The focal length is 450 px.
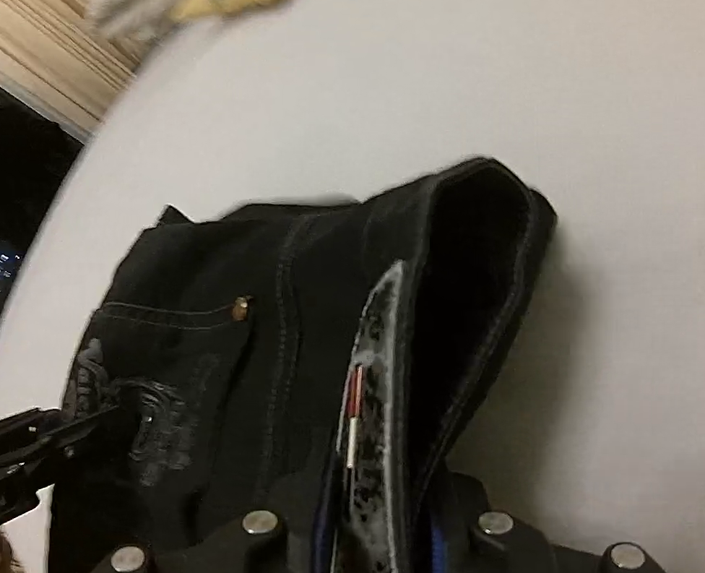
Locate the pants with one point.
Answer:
(300, 344)

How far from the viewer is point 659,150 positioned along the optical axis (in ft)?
0.584

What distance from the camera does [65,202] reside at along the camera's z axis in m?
1.087

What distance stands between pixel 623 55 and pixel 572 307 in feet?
0.595

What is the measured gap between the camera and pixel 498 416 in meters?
0.170

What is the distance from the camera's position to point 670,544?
10.6 cm

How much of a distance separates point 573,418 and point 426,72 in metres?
0.274

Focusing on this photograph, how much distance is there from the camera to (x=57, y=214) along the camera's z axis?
1.095 metres

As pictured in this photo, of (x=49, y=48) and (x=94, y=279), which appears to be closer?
(x=94, y=279)

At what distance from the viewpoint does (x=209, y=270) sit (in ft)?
0.767

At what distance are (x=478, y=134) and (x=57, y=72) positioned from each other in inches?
108.68

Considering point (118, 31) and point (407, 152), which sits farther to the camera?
point (118, 31)

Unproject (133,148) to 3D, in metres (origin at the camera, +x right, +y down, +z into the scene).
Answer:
(-0.428, -0.276, 0.769)

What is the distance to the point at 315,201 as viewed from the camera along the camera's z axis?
1.020 ft

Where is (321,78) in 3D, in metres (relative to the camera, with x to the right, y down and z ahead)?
(-0.033, -0.210, 0.413)

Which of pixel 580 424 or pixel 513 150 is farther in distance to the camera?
pixel 513 150

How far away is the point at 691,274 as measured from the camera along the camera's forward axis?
5.73 inches

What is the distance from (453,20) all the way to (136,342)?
0.358m
